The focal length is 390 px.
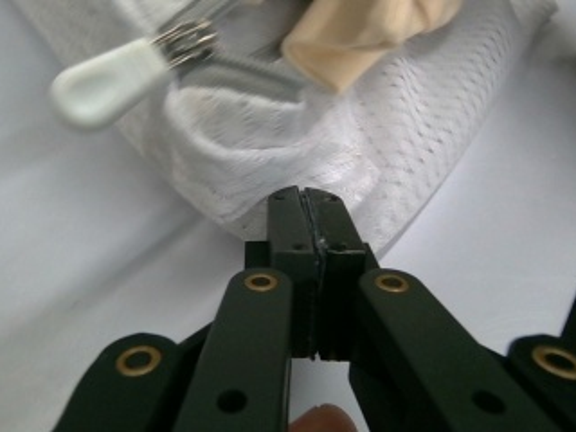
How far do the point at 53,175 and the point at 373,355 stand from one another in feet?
0.356

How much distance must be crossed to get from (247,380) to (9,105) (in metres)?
0.125

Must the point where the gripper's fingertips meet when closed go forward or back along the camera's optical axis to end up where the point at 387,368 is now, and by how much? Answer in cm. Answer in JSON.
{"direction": "back", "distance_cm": 4.8}

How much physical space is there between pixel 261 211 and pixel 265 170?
0.012 meters

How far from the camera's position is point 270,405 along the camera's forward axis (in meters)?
0.049

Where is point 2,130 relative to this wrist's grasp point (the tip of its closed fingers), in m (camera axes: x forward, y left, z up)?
(0.007, 0.094, 0.029)

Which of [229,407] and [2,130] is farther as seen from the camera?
[2,130]

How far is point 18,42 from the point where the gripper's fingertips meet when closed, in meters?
0.107

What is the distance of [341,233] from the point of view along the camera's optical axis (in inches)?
3.57

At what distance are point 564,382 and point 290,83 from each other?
9.9 centimetres

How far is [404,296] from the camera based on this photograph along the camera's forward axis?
72 millimetres

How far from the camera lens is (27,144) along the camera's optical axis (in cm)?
12.0

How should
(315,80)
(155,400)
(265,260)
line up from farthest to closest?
(315,80) > (265,260) > (155,400)

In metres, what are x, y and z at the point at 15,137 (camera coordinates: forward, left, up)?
(0.119, 0.087, 0.025)

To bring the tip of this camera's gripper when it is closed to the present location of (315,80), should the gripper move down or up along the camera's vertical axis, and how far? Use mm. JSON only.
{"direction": "up", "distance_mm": 54}

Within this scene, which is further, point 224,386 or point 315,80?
point 315,80

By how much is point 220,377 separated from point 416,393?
0.089ft

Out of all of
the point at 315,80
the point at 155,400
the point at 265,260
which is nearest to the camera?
the point at 155,400

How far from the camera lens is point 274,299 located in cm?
7.0

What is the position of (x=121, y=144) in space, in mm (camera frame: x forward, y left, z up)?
(119, 52, 22)

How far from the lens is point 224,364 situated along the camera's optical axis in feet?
0.180

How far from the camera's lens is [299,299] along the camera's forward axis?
0.278 ft

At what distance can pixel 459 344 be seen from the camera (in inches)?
2.37

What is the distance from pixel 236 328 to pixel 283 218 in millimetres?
38

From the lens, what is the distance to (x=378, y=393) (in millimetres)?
71

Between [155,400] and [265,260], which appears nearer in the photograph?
[155,400]

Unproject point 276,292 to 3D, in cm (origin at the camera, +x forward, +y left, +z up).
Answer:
(7.2, 0.2, -1.4)
